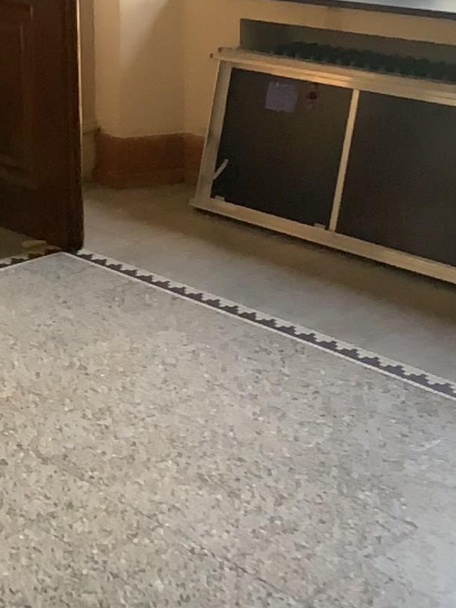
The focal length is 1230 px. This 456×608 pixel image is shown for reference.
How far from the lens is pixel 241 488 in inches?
117

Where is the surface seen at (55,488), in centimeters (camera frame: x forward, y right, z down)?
(296, -40, 43)

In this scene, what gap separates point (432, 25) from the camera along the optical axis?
4.52 metres

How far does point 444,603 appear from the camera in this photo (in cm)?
257

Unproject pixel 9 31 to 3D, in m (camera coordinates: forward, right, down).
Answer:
(4.48, -0.81, -1.01)

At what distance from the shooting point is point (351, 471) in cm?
307

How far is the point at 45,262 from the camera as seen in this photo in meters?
4.44

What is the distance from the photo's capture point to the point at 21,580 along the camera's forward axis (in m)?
2.60

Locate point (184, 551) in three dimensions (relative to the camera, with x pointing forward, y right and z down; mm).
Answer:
(2717, -96, 521)

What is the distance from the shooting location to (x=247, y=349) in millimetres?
3764

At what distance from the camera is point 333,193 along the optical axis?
4.66 m

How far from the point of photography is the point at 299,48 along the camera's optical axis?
4.81 meters
